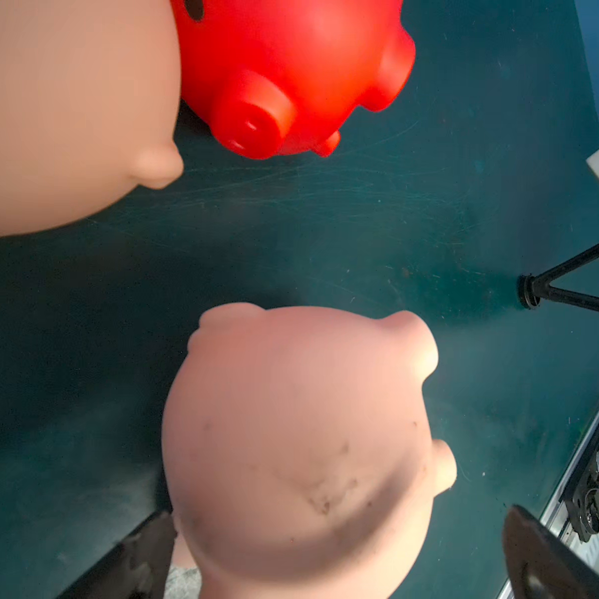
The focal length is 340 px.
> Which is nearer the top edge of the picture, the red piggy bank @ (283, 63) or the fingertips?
The red piggy bank @ (283, 63) is closer to the top edge than the fingertips.
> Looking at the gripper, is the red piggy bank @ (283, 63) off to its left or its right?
It's left for the red piggy bank @ (283, 63).
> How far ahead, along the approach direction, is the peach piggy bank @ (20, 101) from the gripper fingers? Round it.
3 cm in the pointing direction.
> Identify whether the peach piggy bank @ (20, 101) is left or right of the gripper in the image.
left
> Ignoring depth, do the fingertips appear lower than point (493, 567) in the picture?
No.
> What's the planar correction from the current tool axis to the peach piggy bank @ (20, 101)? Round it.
Shift 7 cm to the left and 9 cm up.
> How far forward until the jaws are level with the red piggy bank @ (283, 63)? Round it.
It's 8 cm.
